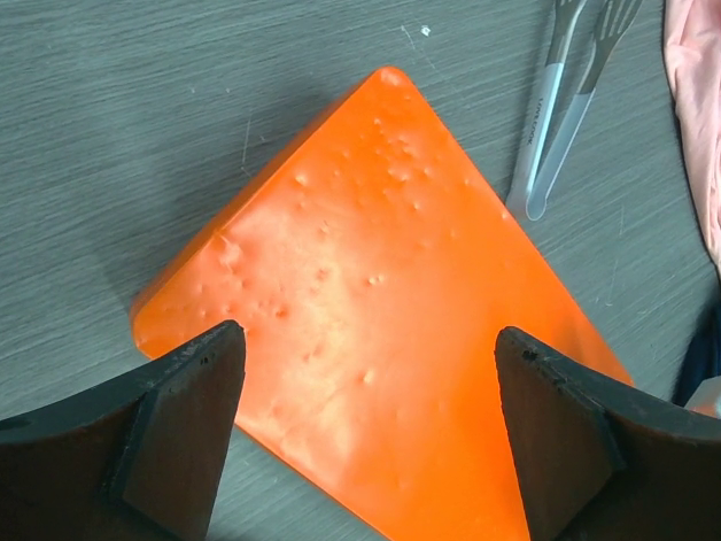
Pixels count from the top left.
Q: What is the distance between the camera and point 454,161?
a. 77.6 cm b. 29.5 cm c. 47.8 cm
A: b
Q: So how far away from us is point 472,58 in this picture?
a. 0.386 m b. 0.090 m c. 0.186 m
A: a
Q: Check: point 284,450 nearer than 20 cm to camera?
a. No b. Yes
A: a
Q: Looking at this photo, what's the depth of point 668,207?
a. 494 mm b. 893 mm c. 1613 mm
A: a
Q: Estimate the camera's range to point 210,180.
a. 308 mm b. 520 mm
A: a
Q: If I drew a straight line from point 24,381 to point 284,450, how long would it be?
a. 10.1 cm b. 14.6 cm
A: b
